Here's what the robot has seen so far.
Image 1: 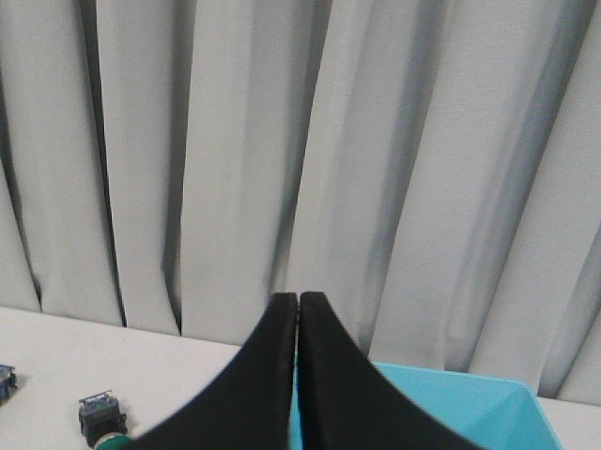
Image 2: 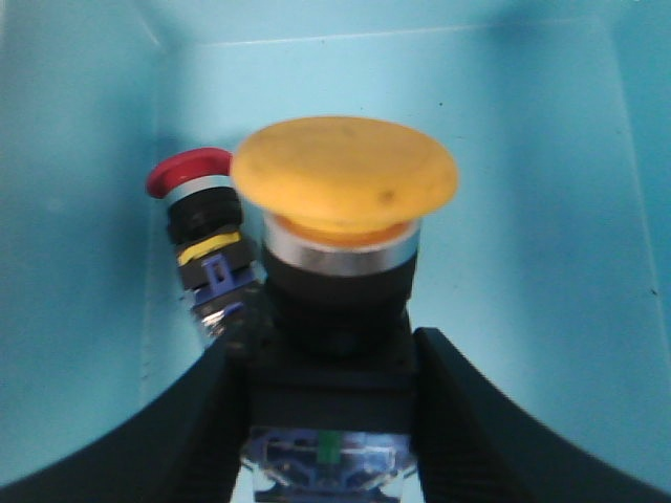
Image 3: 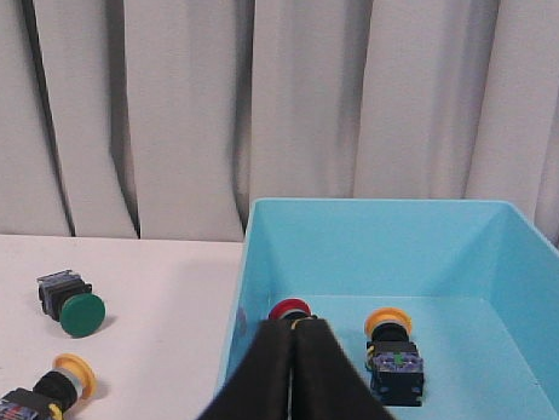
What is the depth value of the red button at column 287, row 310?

49.1 centimeters

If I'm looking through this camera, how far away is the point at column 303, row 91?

61.6 centimeters

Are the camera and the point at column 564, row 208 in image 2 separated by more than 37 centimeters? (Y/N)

N

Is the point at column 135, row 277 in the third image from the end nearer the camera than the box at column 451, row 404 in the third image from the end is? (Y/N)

N

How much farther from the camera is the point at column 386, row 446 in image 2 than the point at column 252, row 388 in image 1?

2.9 centimeters

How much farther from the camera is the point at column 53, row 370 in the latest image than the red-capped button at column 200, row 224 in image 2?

22.4 centimeters

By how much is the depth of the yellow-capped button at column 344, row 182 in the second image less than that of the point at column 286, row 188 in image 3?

57.8 centimeters

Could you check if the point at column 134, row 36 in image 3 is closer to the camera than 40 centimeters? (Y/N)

N

